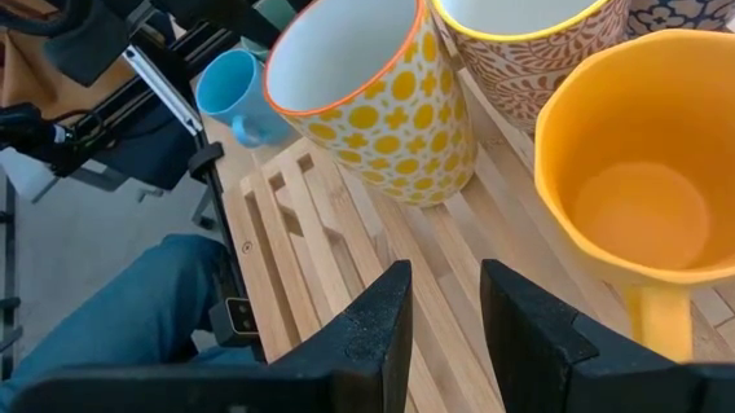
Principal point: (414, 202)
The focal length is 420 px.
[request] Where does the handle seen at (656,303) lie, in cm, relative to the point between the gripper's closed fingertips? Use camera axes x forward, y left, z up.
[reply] [3.3, -7.4, -1.6]
